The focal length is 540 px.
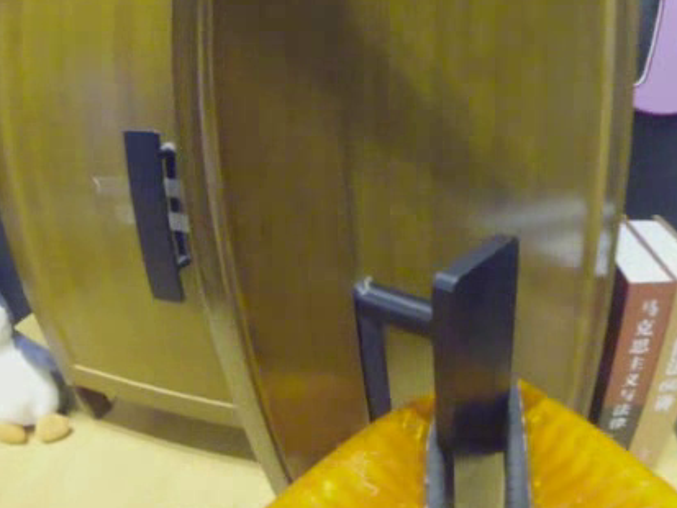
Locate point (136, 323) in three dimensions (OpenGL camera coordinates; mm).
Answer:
(-195, -78, -470)

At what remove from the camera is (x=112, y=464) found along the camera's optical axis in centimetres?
54.1

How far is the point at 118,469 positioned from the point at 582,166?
0.599m

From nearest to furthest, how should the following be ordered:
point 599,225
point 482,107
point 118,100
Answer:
point 482,107 → point 599,225 → point 118,100

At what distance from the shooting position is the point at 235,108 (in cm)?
11.2

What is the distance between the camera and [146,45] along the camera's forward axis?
0.341 m

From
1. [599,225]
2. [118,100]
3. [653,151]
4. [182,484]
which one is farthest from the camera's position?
[653,151]

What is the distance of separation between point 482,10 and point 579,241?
0.584 feet

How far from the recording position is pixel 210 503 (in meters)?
0.484

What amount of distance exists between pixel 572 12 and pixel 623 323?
278 mm

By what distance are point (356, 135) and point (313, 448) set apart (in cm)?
10.6

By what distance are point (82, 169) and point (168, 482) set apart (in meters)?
0.377

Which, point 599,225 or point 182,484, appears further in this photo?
point 182,484

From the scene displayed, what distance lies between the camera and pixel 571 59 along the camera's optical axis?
21.9 cm

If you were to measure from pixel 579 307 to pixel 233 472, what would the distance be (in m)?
0.425

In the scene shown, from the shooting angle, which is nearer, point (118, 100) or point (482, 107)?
point (482, 107)

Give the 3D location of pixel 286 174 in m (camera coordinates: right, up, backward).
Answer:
(-0.013, 0.022, -0.128)

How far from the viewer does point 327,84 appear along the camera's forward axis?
0.126 m

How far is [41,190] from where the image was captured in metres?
0.427

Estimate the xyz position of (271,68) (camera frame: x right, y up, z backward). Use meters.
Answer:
(-0.017, 0.048, -0.114)

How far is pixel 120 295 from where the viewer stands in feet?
1.505

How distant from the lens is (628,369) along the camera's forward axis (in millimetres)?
384

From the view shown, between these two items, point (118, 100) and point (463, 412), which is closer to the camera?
point (463, 412)
